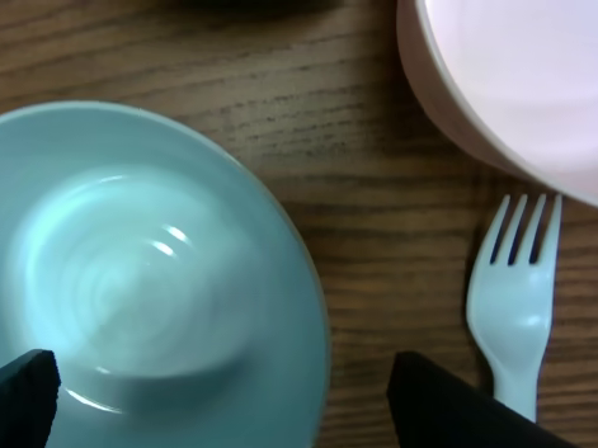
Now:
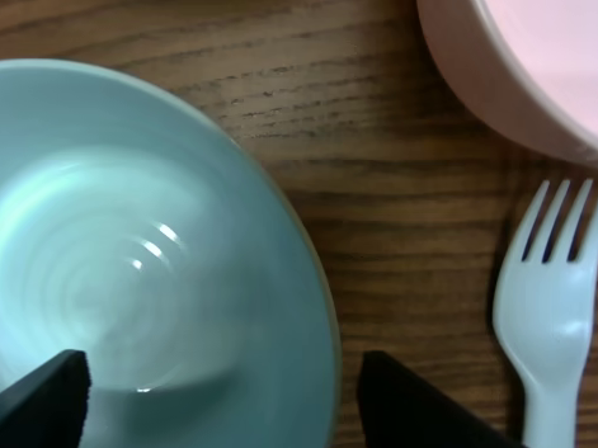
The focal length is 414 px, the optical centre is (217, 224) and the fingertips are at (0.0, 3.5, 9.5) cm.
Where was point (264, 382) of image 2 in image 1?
[266, 367]
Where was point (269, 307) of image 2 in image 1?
[271, 303]
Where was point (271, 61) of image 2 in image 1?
[273, 90]
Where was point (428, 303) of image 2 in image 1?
[410, 300]
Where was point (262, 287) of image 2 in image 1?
[262, 285]
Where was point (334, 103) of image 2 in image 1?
[328, 127]
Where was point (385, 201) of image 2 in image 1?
[373, 211]
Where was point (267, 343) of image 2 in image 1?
[269, 334]
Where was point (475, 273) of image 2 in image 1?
[451, 274]
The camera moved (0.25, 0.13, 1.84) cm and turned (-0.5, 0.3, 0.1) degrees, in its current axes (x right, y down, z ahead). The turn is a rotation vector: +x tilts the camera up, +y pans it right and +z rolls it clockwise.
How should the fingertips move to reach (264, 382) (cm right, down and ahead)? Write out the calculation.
Same point in image 1: (266, 367)
Lens distortion: small
Without the rotation = (266, 367) rotated by (0.5, -0.3, -0.1) degrees = (264, 363)
Disparity in y = 363 - 382 = -19 px
Pixels from centre = 363 - 224 = 139 px
Depth = (focal length × move down - pixels from centre × move ahead) / disparity = (414 × 0.13 - 139 × 1.84) / (-19) = (53.82 - 255.76) / (-19) = -201.94 / (-19) = 10.6 cm
Right of the camera = (x - centre x) × depth / focal length = (264 - 217) × 10.6 / 414 = 1.2 cm
Down from the camera = (y - centre y) × depth / focal length = (382 - 224) × 10.6 / 414 = 4.0 cm
From the fingertips = (right, down, depth) - fingertips = (1.2, 4.0, 10.6) - (0.0, 3.5, 9.5) = (1.2, 0.5, 1.1) cm
Would closing now pinch that exact spot? maybe
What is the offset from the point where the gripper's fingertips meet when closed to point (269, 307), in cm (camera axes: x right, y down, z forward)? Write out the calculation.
Same point in image 1: (271, 303)
Lens distortion: small
Without the rotation = (271, 303) rotated by (0.5, -0.3, -0.1) degrees = (269, 299)
Disparity in y = 299 - 307 = -8 px, too small to triangulate
Depth ≈ 11.1 cm
Right of the camera = (x - centre x) × depth / focal length = (269 - 217) × 11.1 / 414 = 1.4 cm
Down from the camera = (y - centre y) × depth / focal length = (307 - 224) × 11.1 / 414 = 2.2 cm
From the fingertips = (right, down, depth) - fingertips = (1.4, 2.2, 11.1) - (0.0, 3.5, 9.5) = (1.4, -1.3, 1.6) cm
Would closing now pinch that exact spot? no
